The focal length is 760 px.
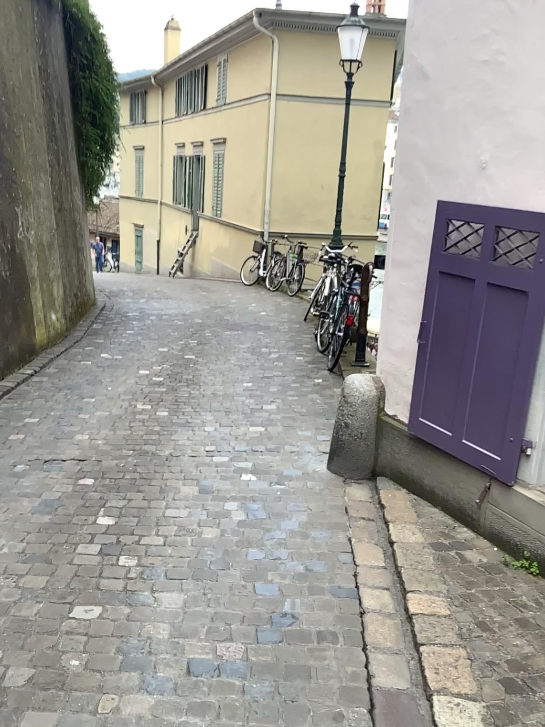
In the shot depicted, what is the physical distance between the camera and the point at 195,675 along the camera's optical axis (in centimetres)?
240

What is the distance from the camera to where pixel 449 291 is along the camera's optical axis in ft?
11.6

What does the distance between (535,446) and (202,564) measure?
4.89 feet

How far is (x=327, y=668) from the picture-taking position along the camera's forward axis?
8.11 feet

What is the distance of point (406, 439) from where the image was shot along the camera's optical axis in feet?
12.9

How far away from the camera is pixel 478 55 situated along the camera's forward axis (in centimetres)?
333

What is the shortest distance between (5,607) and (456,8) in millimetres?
3109

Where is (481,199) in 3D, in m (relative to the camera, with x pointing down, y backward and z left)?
(-0.72, -3.38, -0.92)

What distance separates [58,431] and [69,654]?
2535 millimetres

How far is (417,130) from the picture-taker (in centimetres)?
372

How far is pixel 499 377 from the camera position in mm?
3327

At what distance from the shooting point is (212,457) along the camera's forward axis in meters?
4.46

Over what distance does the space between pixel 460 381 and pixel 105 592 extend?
1.81m

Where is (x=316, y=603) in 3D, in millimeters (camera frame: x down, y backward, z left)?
(901, -2861, -167)

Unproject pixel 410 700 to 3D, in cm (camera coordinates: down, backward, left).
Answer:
(103, -233, -42)

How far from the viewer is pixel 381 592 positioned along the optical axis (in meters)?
2.99

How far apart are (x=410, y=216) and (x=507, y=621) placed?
1.98 m
